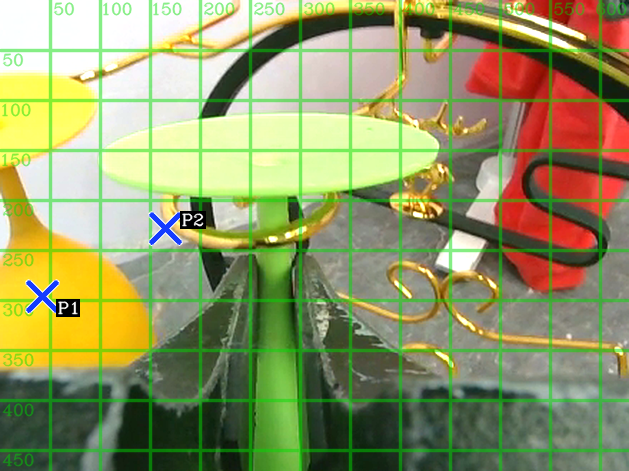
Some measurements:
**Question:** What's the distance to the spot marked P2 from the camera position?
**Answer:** about 53.1 cm

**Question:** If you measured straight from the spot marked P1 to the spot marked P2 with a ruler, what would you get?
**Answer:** about 31.3 cm

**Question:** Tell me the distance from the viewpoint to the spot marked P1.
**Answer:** about 22.2 cm

